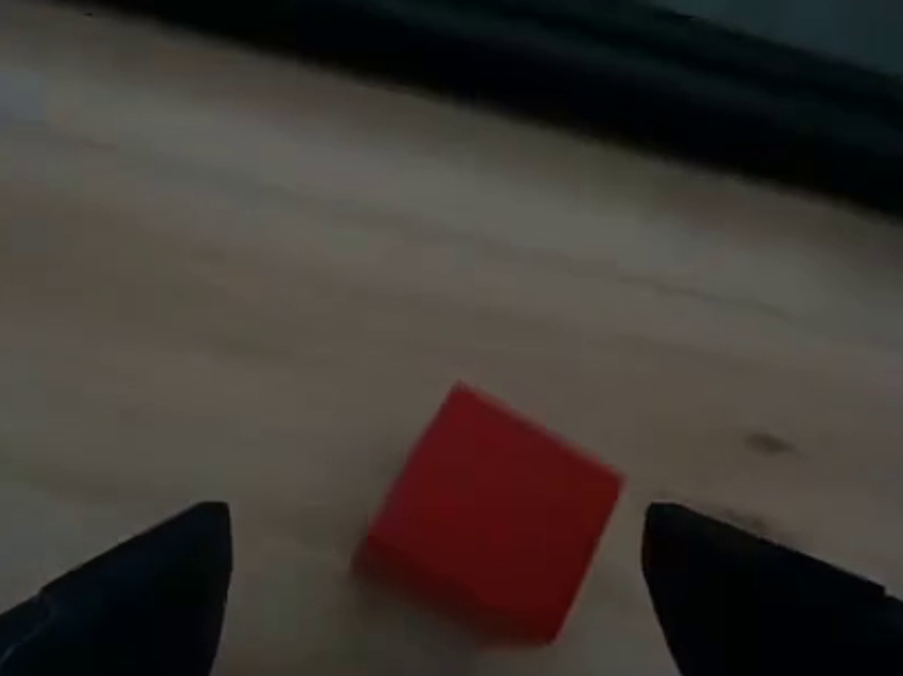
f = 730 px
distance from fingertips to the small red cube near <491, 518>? roughly 0.7 centimetres
